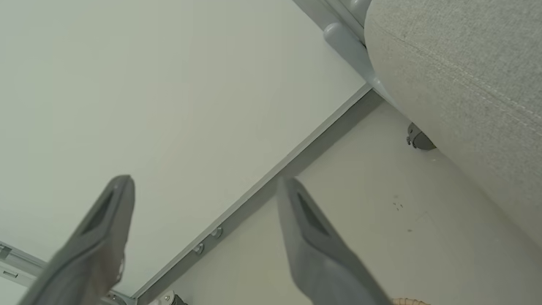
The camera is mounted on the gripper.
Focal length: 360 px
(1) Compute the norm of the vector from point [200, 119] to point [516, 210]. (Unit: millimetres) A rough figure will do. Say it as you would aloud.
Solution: five hundred ninety-nine millimetres
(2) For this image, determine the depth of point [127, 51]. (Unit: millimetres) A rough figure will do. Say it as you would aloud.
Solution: six hundred eighty-nine millimetres
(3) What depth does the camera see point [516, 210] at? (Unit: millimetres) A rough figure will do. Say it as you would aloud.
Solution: three hundred forty millimetres
